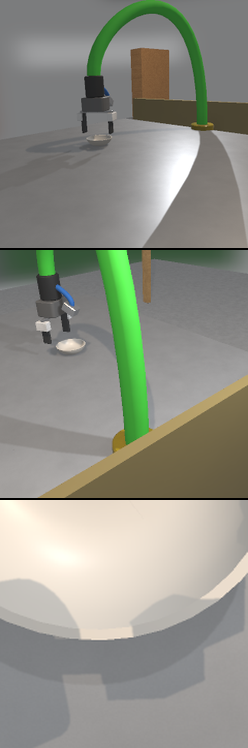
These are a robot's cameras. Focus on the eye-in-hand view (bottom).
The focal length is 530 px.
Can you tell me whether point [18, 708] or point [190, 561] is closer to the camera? point [190, 561]
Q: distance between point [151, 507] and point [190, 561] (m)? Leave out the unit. 0.017
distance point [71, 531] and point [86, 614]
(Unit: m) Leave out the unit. 0.022
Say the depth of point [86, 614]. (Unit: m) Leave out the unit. 0.129
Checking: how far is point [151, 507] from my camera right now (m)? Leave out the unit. 0.130
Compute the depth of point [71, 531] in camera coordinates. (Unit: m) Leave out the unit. 0.135
